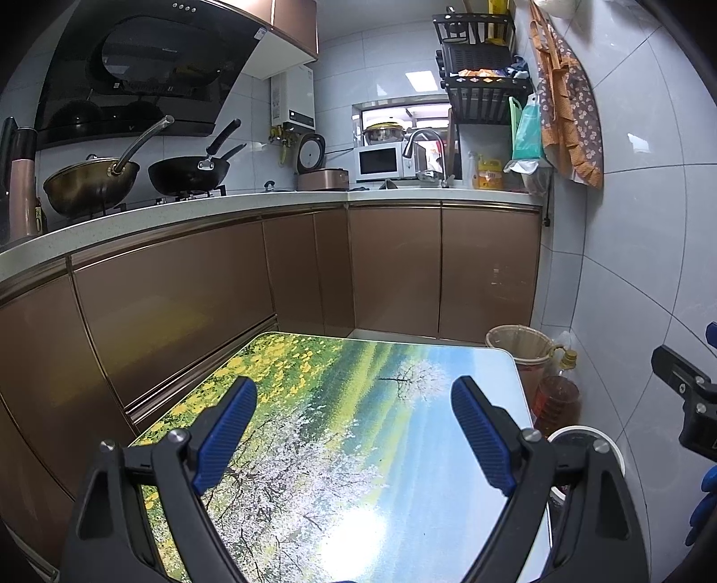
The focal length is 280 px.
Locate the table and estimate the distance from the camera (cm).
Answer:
(341, 449), 32.4 cm

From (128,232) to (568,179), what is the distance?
1.240 meters

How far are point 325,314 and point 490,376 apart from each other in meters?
0.832

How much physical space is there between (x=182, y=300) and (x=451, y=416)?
58.7 centimetres

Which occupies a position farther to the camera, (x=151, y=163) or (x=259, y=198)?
(x=151, y=163)

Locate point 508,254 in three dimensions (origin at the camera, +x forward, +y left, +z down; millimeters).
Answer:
(1042, -660, -202)

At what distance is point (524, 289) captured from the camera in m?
1.059

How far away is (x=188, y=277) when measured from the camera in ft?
1.806

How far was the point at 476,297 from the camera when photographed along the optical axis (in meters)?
1.165

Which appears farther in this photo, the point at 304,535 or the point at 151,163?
the point at 151,163

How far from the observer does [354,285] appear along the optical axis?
4.581 feet

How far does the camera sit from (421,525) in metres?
0.208

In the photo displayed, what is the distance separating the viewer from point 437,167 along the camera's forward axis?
151.6 cm

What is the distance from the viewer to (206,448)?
0.066 m

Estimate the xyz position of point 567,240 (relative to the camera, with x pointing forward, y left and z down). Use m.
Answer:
(0.770, -0.778, -0.226)

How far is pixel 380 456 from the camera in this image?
30.8 centimetres

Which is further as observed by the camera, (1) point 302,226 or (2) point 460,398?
(1) point 302,226

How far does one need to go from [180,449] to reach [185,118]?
4.302 ft
